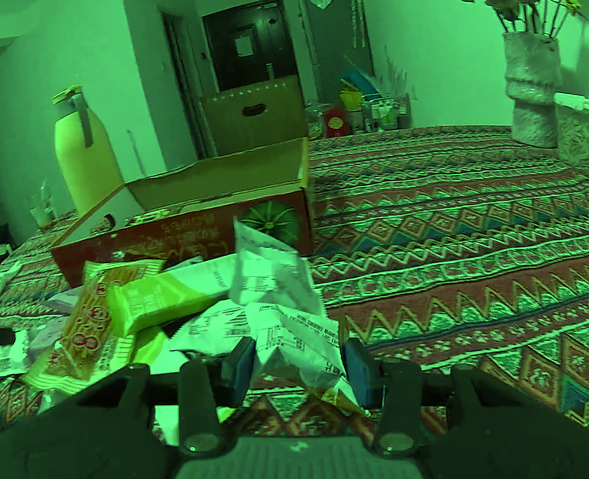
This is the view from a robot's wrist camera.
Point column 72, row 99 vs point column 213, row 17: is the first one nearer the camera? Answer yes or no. Yes.
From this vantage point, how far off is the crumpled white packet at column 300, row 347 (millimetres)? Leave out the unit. 123
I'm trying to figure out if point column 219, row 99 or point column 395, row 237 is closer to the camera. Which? point column 395, row 237
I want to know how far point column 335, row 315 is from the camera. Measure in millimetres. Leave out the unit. 243
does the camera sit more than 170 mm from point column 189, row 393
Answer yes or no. No.
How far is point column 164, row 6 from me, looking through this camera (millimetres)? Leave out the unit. 2858
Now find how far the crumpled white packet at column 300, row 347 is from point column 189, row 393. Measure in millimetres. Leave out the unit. 59
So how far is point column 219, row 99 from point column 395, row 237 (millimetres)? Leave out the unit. 1103
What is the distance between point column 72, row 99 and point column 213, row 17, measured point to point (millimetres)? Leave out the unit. 4496
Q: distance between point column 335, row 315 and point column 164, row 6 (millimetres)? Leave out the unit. 4064
